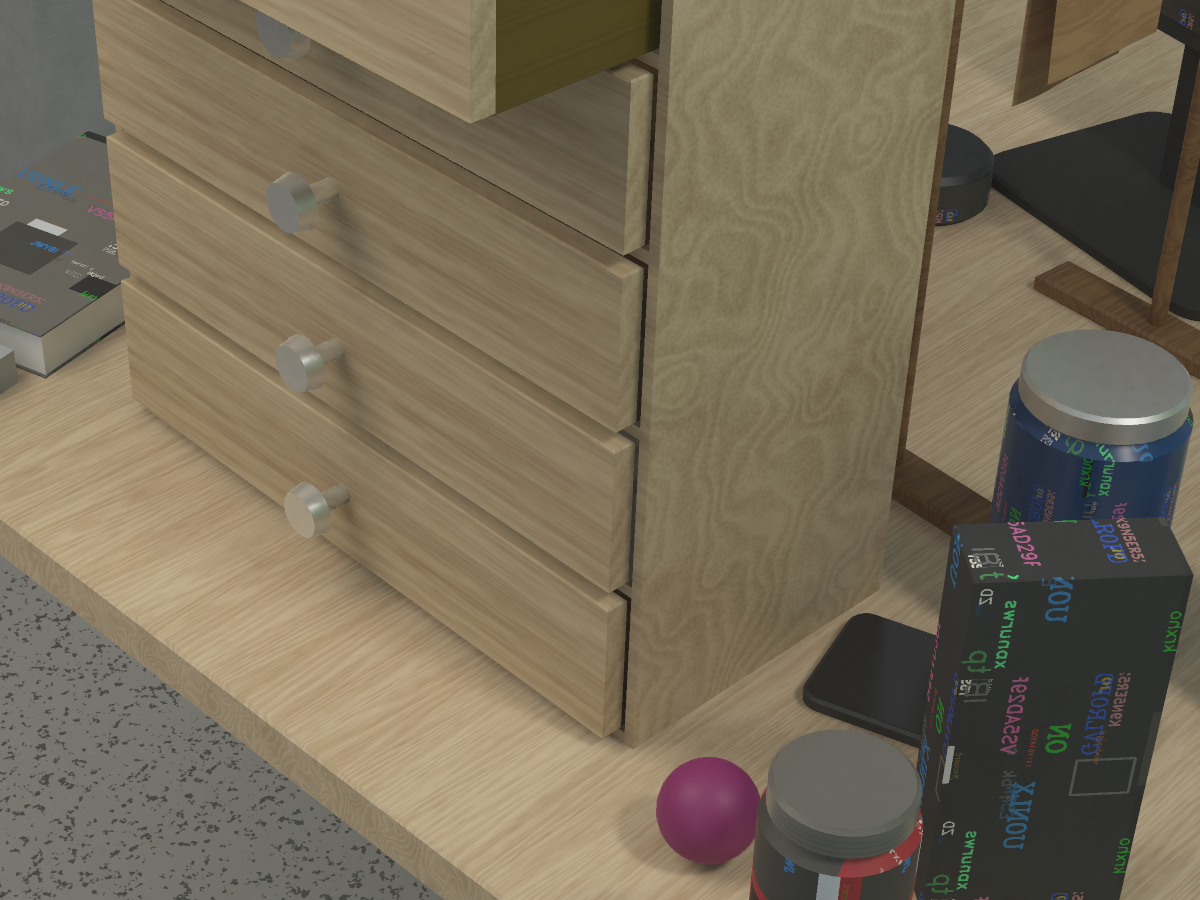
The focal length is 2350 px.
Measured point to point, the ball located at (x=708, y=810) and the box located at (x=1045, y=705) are 15.3 cm apart.
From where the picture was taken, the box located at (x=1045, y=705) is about 93.8 cm away.
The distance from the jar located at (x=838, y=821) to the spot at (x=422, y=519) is 33.6 cm.
